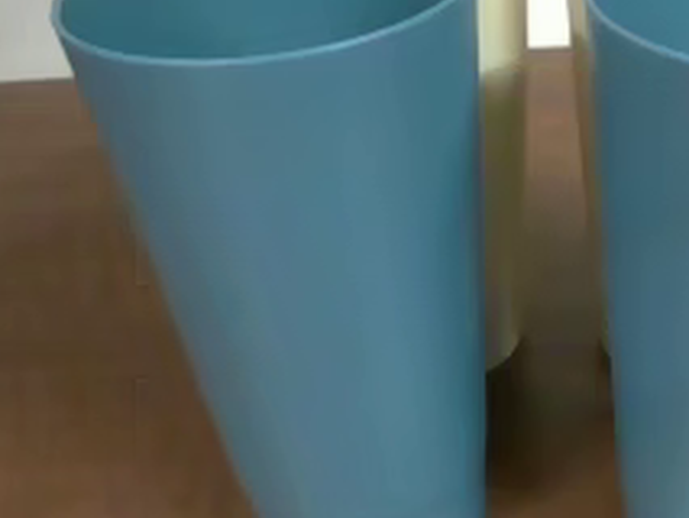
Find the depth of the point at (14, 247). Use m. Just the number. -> 0.502
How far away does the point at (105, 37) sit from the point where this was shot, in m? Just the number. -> 0.254
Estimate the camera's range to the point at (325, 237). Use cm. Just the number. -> 23.0
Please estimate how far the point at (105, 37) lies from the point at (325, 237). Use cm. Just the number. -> 7.0
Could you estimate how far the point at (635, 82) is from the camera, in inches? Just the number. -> 7.7
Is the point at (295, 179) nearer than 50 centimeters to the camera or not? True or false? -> True.
